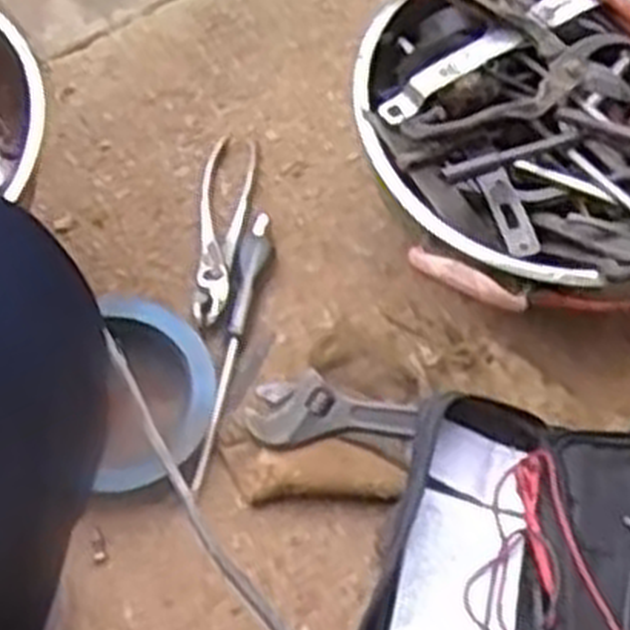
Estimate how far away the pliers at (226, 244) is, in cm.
99.1
